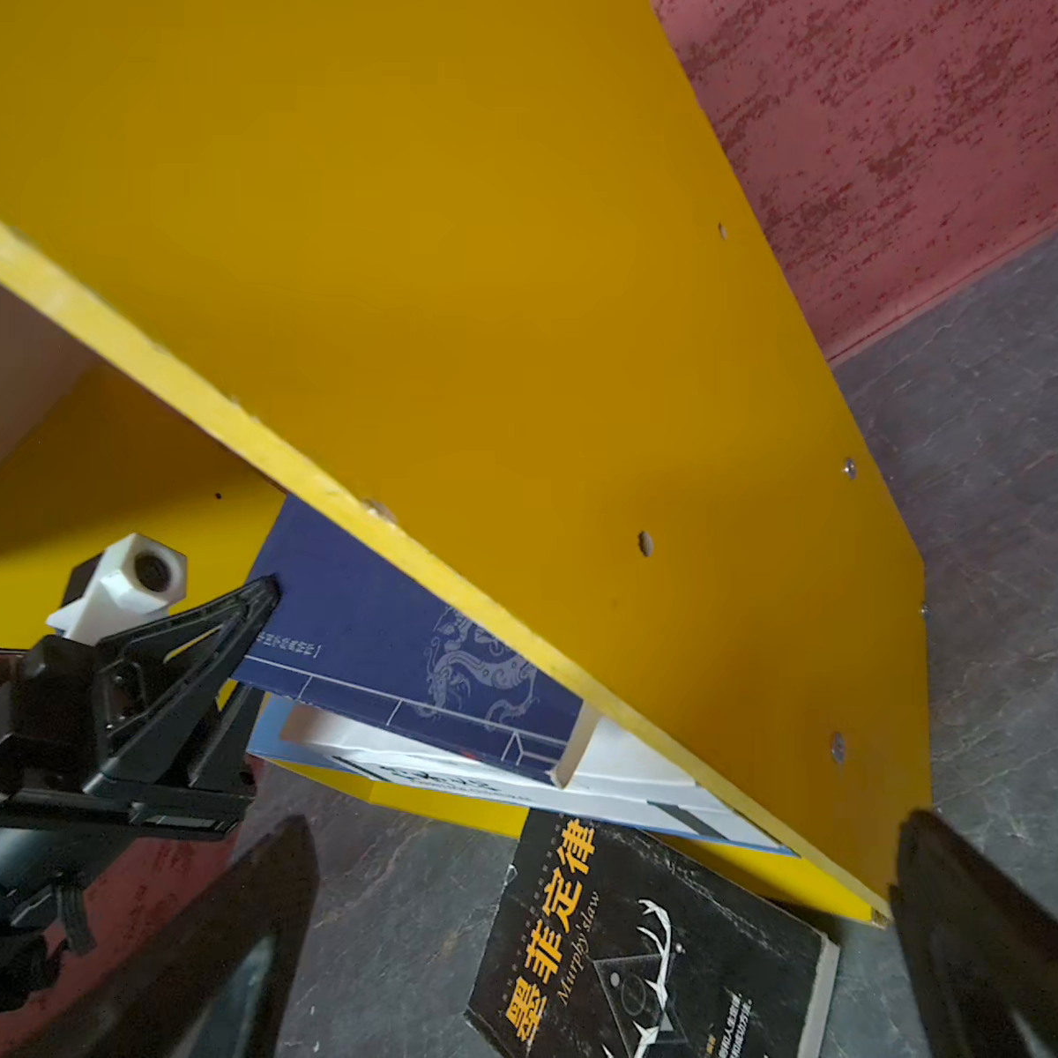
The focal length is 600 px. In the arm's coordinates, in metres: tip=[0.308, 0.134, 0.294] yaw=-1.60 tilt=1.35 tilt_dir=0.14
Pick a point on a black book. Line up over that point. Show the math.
Black book: pixel (639, 953)
Going straight down, the gripper lands: below the picture
Error right in the picture ≈ -0.163 m
Error up in the picture ≈ 0.055 m
Picture right, in the arm's axes = (cos(yaw), sin(yaw)) = (cos(-1.60), sin(-1.60)) = (-0.029, -1.000)
Picture up, in the arm's axes = (-sin(yaw), cos(yaw)) = (1.000, -0.029)
Move = error right × picture right + error up × picture up = -0.163 × (-0.029, -1.000) + 0.055 × (1.000, -0.029) = (0.060, 0.161) m
Goal = tip + move = (0.308, 0.134) + (0.060, 0.161) = (0.368, 0.295) m
Distance to move = √(0.060² + 0.161²) = 0.172 m
Lined up before moving (within 0.02 m)? 0.172 ≥ 0.02, so no
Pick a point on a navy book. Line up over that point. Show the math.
Navy book: pixel (401, 640)
Going straight down, the gripper lands: below the picture
Error right in the picture ≈ -0.100 m
Error up in the picture ≈ 0.094 m
Picture right, in the arm's axes = (cos(yaw), sin(yaw)) = (cos(-1.60), sin(-1.60)) = (-0.029, -1.000)
Picture up, in the arm's axes = (-sin(yaw), cos(yaw)) = (1.000, -0.029)
Move = error right × picture right + error up × picture up = -0.100 × (-0.029, -1.000) + 0.094 × (1.000, -0.029) = (0.097, 0.097) m
Goal = tip + move = (0.308, 0.134) + (0.097, 0.097) = (0.405, 0.231) m
Distance to move = √(0.097² + 0.097²) = 0.137 m
Lined up before moving (within 0.02 m)? 0.137 ≥ 0.02, so no
